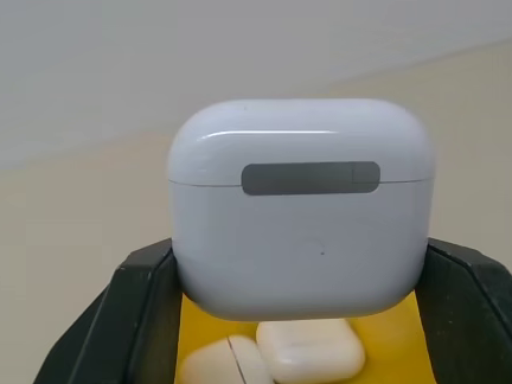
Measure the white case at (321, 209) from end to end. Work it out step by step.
Actual span ≈ 4.7 cm
Opposite edges: (171, 209), (429, 209)
Apparent span = 429 − 171 = 258 px
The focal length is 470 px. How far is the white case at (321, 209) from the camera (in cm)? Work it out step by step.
Depth = focal length × actual span / apparent span = 470 × 4.7 / 258 = 8.6 cm
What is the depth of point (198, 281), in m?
0.087
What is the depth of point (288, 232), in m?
0.082
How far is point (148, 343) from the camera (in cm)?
6.7
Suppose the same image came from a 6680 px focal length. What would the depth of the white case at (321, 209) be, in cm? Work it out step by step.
Depth = focal length × actual span / apparent span = 6680 × 4.7 / 258 = 121.7 cm
